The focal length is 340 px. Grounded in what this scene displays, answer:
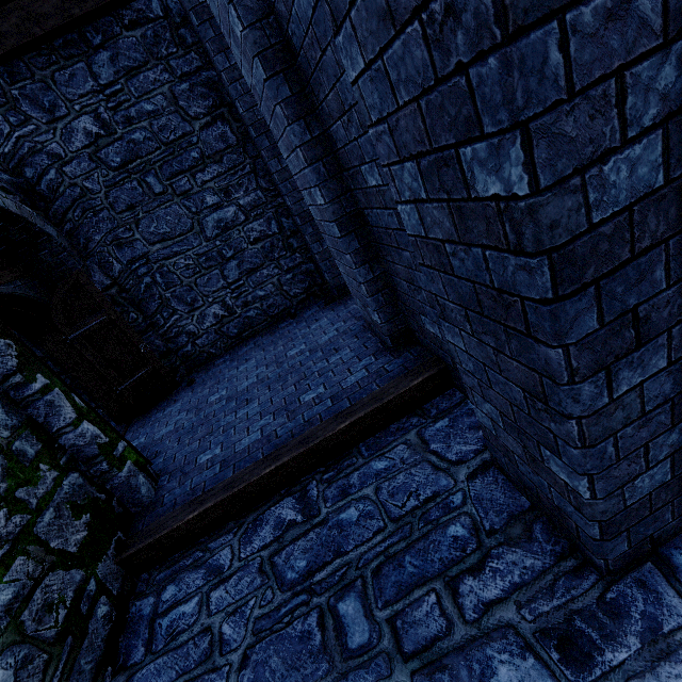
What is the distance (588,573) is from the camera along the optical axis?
6.58 ft

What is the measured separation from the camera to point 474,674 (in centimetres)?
188

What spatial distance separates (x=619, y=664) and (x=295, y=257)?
6.60 meters

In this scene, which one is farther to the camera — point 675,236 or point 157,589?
point 157,589

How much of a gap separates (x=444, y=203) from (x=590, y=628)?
7.64 ft

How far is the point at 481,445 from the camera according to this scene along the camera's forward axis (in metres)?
3.02

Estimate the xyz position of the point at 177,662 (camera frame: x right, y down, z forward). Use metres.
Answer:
(-1.28, 2.51, 2.66)

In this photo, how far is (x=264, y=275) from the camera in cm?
689

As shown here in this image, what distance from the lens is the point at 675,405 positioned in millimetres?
1507

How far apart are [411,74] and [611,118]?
0.62 metres

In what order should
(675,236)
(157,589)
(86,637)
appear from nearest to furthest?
1. (675,236)
2. (86,637)
3. (157,589)

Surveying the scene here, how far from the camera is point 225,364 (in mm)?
6656

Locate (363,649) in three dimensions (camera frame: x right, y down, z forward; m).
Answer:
(0.15, 1.98, 2.19)

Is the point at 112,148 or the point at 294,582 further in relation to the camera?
the point at 112,148

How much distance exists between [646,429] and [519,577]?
1275mm

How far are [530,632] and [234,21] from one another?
4.82m

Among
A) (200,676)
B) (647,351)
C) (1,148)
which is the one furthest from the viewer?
(1,148)

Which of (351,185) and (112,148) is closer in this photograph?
(351,185)

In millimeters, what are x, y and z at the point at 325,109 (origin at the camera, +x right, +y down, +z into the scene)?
(-131, -1965, 2891)

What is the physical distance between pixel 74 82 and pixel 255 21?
4268mm

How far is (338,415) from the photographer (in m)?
3.69

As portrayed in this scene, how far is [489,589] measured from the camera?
215 cm

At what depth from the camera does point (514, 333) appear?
4.72 feet
